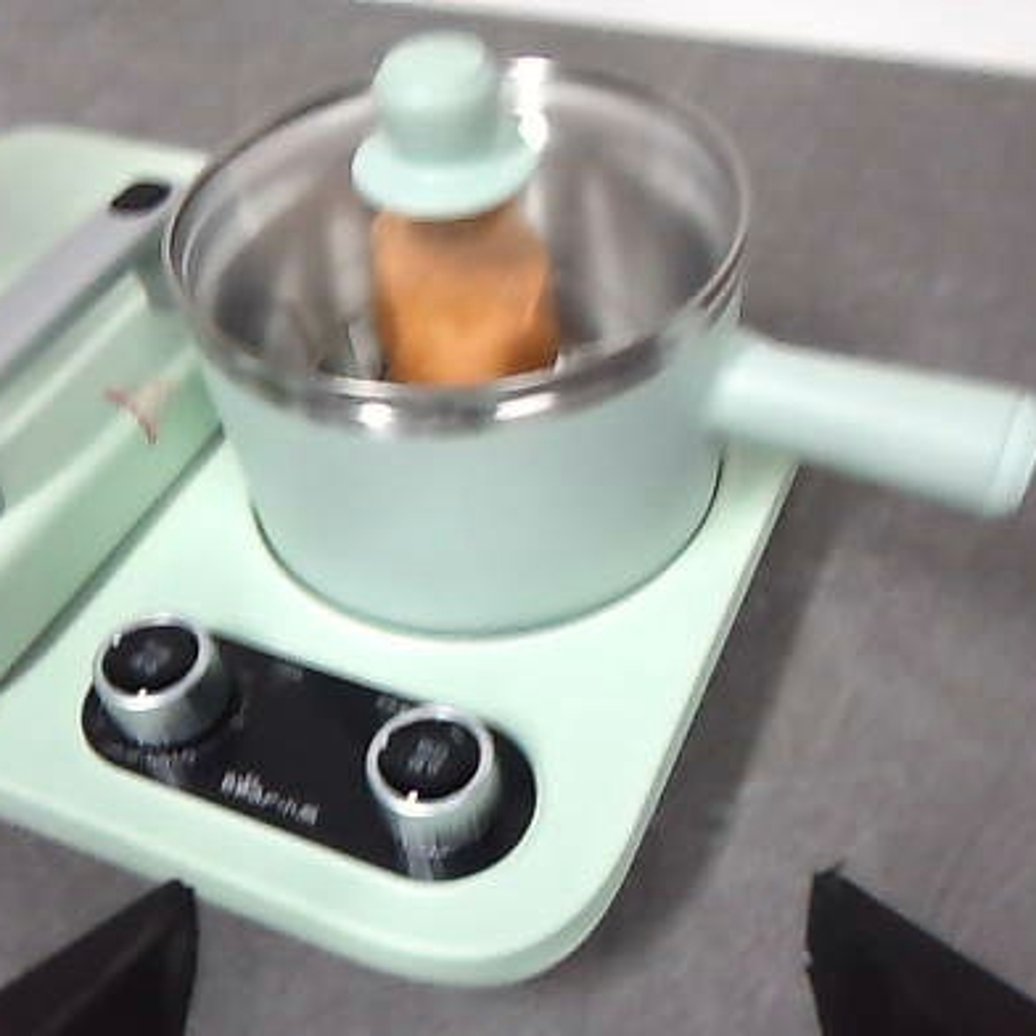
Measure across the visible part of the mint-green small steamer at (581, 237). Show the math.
True span ≈ 15.7 cm
Opposite edges: (538, 58), (662, 566)
Apparent span = √((662 − 538)² + (566 − 58)²) = 523 px
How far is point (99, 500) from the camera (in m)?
0.367
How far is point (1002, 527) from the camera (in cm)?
43.2
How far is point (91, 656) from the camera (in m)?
0.355
